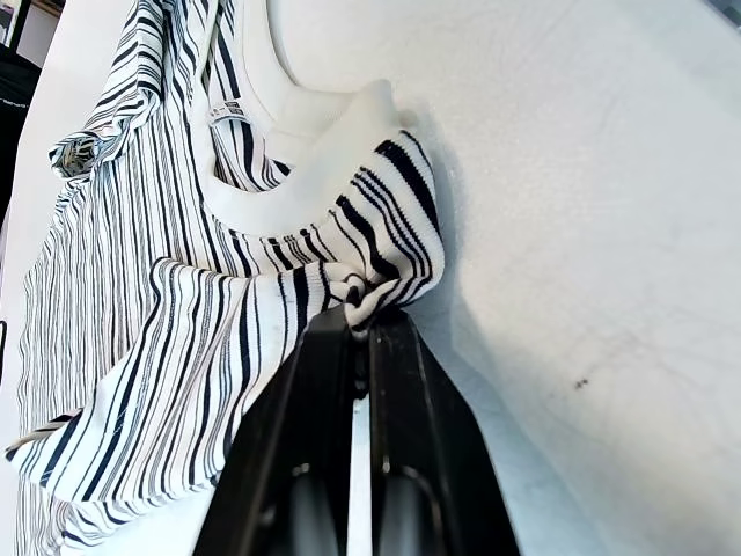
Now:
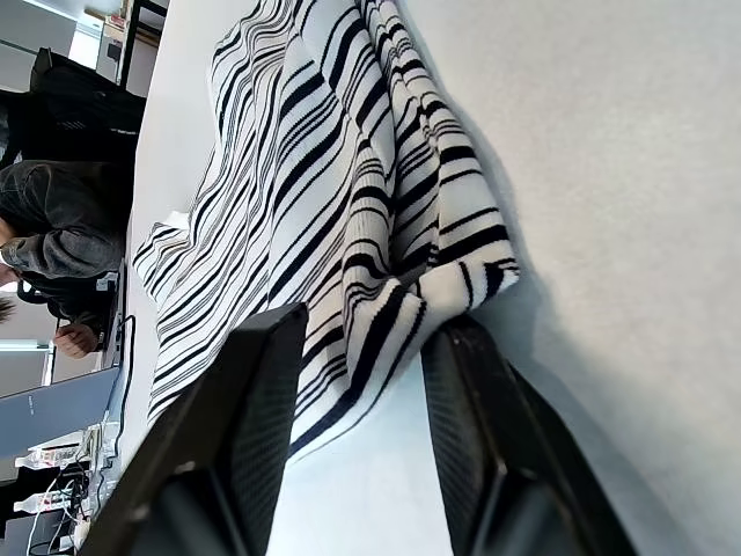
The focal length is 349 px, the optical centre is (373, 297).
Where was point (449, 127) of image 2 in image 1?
moved
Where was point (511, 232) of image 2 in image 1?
moved
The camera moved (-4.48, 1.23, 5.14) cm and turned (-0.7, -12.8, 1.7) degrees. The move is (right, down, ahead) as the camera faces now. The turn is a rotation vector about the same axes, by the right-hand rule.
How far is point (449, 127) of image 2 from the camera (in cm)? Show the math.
Same point in image 1: it moved, so can't triangulate
Depth ≈ 10.2 cm
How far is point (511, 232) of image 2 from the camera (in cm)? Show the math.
Same point in image 1: it moved, so can't triangulate
Depth ≈ 8.7 cm
